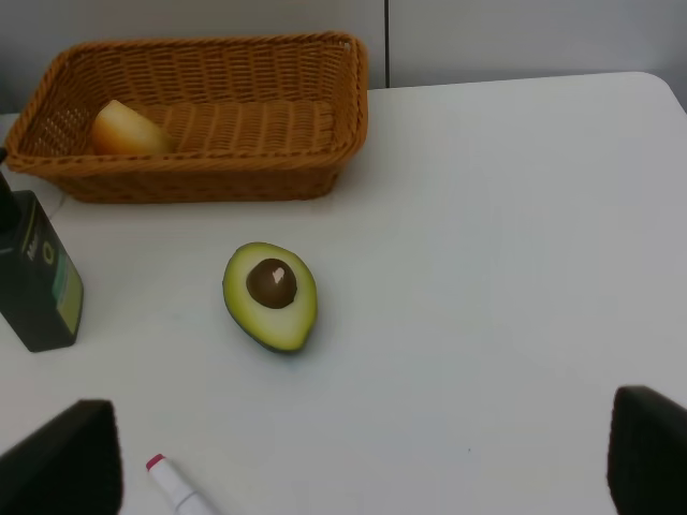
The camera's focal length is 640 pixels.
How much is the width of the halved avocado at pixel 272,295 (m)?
0.073 meters
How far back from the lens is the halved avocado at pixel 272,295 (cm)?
44.0 centimeters
